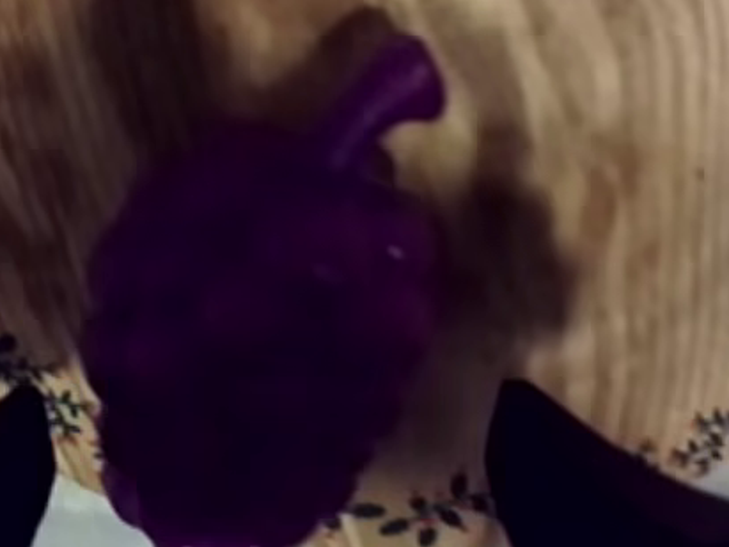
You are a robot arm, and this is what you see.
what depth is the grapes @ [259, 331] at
About 4.4 inches.
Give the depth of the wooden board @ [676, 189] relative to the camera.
About 5.5 inches.
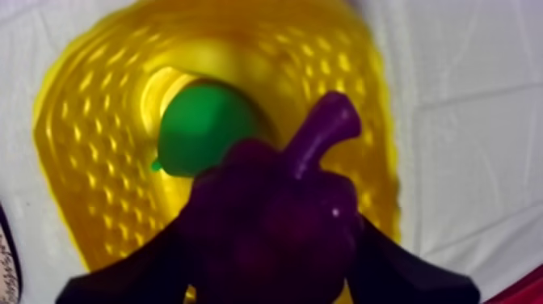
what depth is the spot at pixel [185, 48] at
About 7.5 inches.
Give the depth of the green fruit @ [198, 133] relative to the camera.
About 7.5 inches.
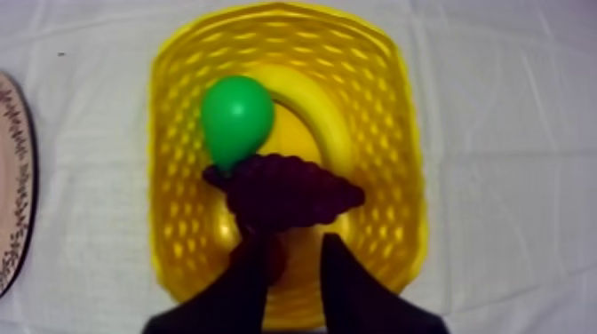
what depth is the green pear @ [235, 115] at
About 9.4 inches.
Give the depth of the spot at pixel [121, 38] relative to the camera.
About 12.6 inches.
